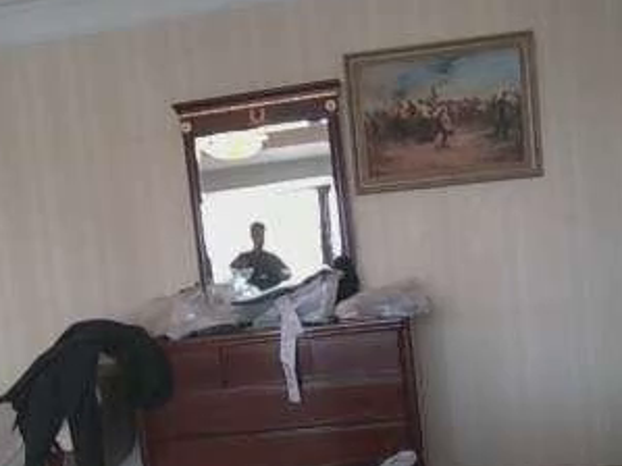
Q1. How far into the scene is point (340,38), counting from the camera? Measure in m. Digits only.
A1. 3.74

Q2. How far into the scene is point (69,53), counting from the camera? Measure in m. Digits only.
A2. 3.94

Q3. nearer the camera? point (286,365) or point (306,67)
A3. point (286,365)

